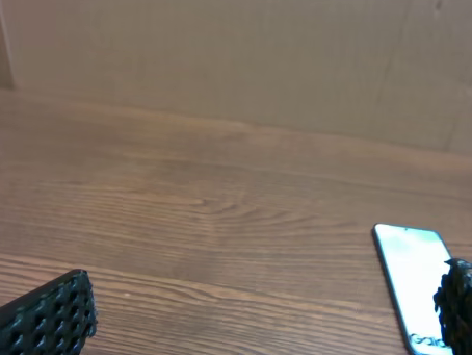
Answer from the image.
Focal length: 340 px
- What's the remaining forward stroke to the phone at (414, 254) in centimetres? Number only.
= 20.7
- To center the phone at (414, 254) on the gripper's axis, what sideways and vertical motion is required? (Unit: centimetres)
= right: 16.6, then down: 16.5
